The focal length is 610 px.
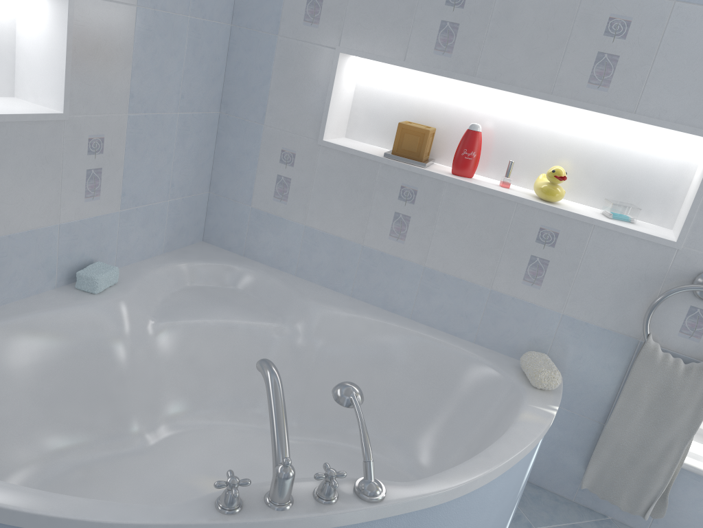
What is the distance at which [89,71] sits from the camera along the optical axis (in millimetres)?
1797

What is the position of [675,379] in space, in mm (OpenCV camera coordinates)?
(1014, 363, 1908)

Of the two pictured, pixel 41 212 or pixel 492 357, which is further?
pixel 492 357

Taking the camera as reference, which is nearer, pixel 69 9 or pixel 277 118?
pixel 69 9

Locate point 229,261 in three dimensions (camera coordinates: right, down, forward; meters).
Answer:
(-0.50, -0.01, 2.47)

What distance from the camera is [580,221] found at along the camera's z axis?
1979mm

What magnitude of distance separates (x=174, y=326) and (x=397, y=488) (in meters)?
1.04

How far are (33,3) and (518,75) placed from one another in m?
1.45

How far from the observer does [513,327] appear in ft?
7.06

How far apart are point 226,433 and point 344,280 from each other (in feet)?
2.35

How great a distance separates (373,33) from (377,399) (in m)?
1.30

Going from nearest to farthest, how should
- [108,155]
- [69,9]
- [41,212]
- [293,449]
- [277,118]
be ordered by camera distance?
1. [69,9]
2. [41,212]
3. [108,155]
4. [293,449]
5. [277,118]

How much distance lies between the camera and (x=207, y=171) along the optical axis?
2.49 m

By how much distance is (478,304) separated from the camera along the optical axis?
2.18m

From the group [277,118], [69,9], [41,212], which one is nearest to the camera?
[69,9]

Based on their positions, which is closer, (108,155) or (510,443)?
(510,443)

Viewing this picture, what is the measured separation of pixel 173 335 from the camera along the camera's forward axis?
6.86 ft

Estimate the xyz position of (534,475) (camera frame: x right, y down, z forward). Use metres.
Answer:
(0.68, 0.78, 2.25)

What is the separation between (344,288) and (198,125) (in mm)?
843

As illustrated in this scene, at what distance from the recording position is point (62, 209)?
73.8 inches

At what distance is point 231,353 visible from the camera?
2192 millimetres

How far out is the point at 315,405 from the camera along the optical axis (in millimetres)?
2207

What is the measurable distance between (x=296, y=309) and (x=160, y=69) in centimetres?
96
